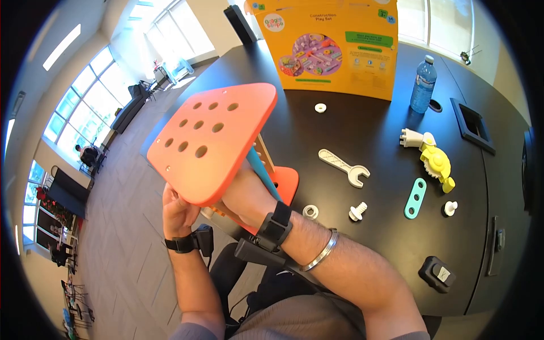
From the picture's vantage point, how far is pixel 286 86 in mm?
569

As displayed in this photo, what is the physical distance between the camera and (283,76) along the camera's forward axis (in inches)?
21.12

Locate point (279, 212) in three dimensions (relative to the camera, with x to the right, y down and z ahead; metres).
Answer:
(0.011, 0.053, 0.217)

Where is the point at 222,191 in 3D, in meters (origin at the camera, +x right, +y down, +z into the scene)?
(-0.043, 0.018, 0.153)

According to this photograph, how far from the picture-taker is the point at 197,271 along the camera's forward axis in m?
0.299

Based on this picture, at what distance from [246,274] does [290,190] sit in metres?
0.851

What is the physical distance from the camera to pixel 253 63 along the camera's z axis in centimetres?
133.5

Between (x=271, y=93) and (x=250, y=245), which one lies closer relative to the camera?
(x=271, y=93)

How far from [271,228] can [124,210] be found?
2669mm

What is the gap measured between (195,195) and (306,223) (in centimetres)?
14.1

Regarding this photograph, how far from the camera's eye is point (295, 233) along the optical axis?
0.695ft

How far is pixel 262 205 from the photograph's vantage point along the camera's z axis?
218 millimetres

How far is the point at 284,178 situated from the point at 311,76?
35.1 cm

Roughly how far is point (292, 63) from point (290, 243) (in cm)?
51.0

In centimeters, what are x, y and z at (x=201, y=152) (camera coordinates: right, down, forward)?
(-7.4, -2.1, 17.8)

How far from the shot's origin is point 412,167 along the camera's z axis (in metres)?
0.386

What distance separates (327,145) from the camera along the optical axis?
1.975ft

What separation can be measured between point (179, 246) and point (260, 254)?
187mm

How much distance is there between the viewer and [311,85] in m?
0.522
